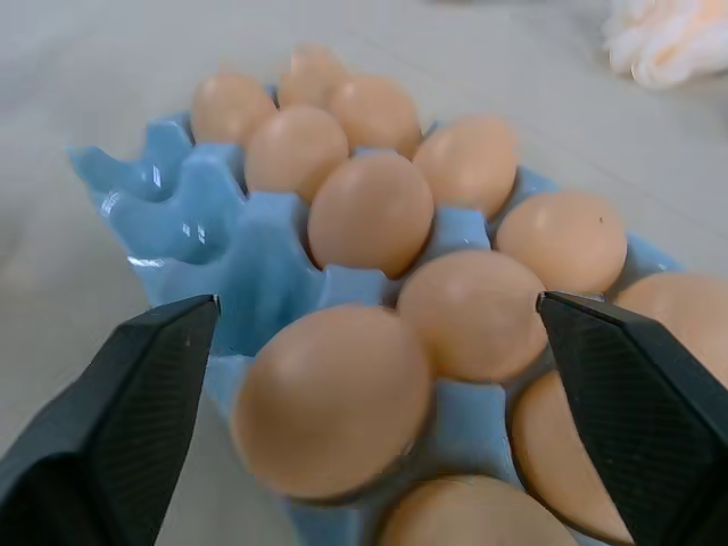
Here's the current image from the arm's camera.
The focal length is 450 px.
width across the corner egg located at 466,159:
38 mm
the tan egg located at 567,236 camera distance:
140 mm
